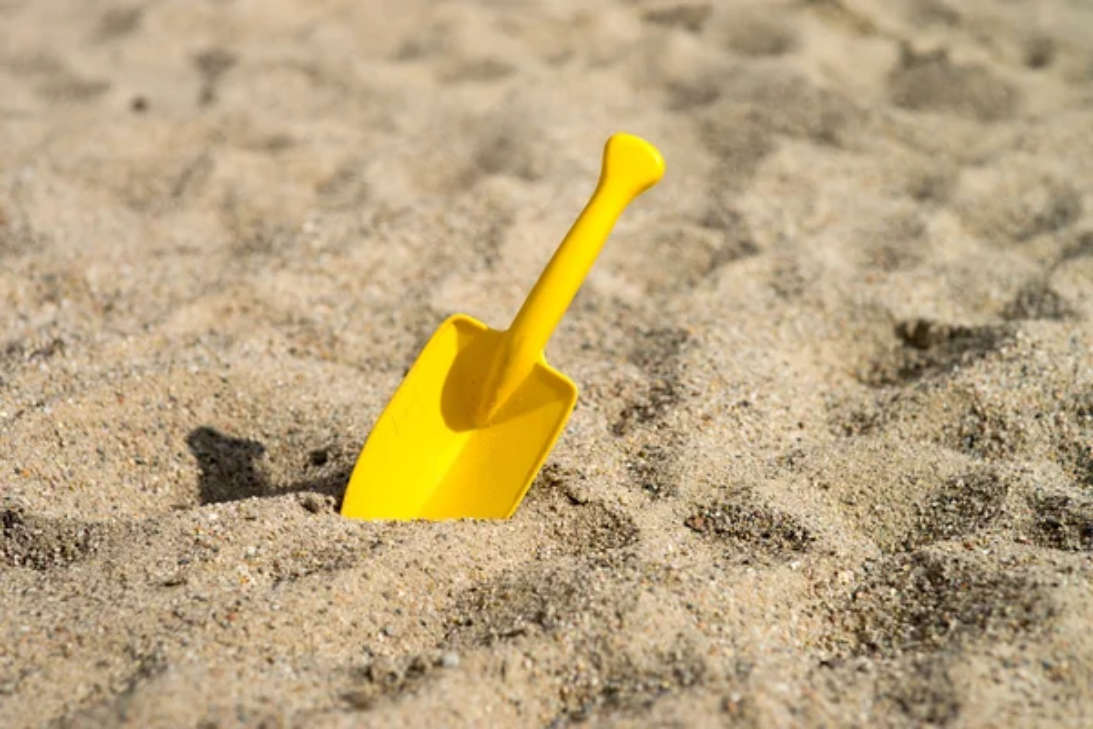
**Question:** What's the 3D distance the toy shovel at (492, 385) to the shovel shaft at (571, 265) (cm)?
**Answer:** 6.0 cm

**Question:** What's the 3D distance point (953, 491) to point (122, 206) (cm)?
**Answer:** 47.5 cm

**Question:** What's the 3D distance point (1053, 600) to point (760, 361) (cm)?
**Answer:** 20.0 cm

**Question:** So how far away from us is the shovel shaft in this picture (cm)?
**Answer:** 64.6 cm

